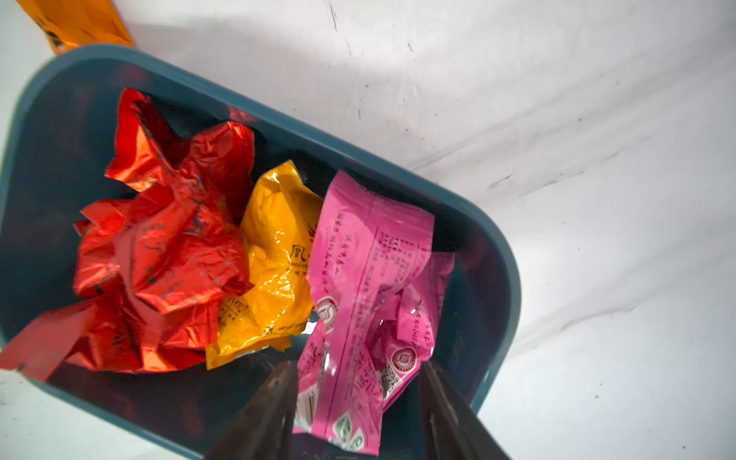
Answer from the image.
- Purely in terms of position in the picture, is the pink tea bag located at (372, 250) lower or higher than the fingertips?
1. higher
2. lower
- 1
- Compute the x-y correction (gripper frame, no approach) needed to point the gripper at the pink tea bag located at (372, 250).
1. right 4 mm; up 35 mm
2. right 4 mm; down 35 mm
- 1
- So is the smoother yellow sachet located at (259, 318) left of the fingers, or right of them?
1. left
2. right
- 1
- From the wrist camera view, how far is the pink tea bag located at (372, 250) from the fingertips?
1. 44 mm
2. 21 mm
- 1
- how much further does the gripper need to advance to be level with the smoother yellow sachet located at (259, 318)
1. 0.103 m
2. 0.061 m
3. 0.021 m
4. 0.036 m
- 4
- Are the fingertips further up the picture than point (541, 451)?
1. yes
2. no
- 1
